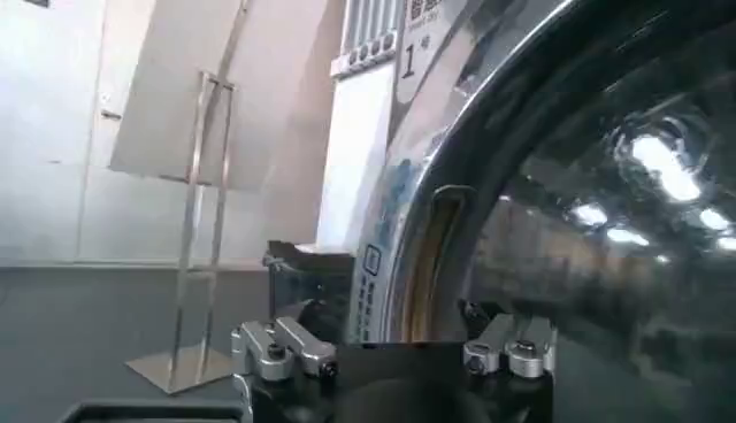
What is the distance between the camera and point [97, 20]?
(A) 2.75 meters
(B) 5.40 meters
(A)
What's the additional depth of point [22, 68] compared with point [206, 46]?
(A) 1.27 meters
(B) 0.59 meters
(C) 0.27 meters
(A)
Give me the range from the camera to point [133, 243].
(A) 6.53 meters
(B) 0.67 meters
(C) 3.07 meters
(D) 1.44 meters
(C)
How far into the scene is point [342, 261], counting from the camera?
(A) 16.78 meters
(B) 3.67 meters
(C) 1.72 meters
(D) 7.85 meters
(C)
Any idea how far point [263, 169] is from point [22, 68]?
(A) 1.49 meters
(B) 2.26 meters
(B)
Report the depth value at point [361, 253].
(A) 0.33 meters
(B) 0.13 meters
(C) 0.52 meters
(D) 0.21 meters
(A)
